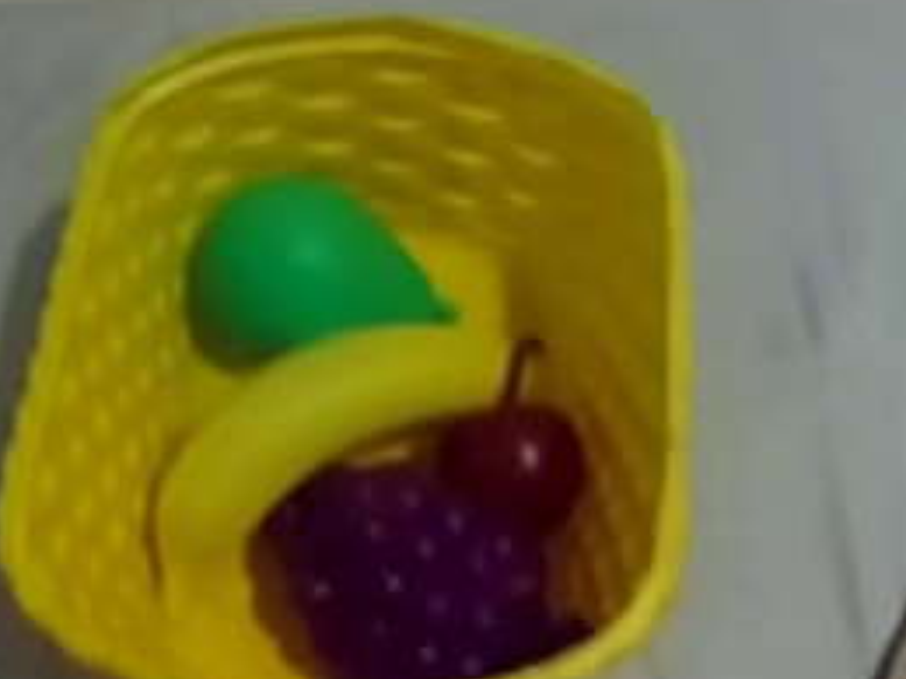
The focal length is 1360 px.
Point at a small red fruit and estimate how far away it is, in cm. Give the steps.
Position in the image: (515, 463)
Opposite edges: (491, 411), (583, 488)
Span in pixels = √((583 − 491)² + (488 − 411)²) = 120 px
True span ≈ 3.9 cm
Depth = focal length × true span / span in pixels = 1360 × 3.9 / 120 = 44.2 cm
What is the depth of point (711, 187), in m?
0.529
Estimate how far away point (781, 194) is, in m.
0.523
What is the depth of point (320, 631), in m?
0.423
